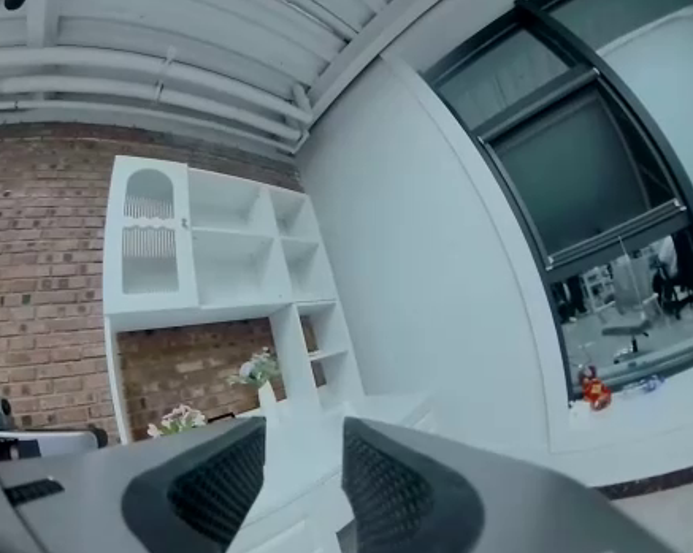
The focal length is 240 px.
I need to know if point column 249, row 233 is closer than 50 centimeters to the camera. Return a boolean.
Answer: False
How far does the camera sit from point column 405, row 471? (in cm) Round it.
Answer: 6 centimeters
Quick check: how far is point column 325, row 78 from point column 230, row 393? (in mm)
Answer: 2196 millimeters
